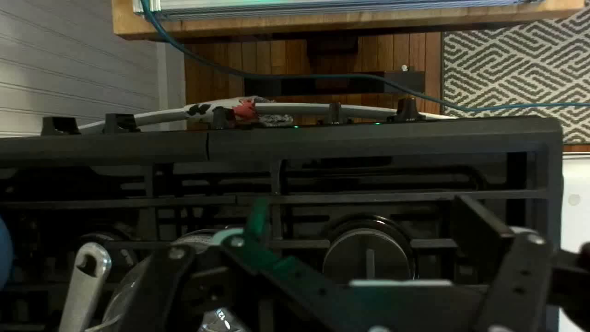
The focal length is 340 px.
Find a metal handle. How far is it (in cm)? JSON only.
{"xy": [85, 286], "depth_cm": 27.2}
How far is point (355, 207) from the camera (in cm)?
40.7
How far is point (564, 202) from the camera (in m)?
0.377
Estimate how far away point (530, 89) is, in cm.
127.9
